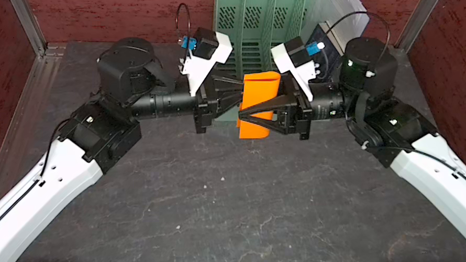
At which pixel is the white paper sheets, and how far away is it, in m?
(338, 7), 0.985 m
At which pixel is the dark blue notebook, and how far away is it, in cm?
(318, 36), 104.1 cm
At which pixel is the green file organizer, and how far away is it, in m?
(263, 8), 1.148 m
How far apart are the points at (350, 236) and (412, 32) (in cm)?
68.7
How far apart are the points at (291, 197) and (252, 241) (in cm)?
14.6
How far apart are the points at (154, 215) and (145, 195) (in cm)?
5.5
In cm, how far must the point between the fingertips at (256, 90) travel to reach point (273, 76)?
3.6
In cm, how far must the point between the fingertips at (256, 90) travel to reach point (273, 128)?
6.3
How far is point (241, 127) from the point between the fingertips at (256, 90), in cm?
6.6
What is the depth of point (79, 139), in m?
0.482
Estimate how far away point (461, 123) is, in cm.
99.8
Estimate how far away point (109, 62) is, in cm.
47.1
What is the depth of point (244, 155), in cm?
98.4
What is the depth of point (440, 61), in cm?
109.1
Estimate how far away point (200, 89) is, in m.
0.529
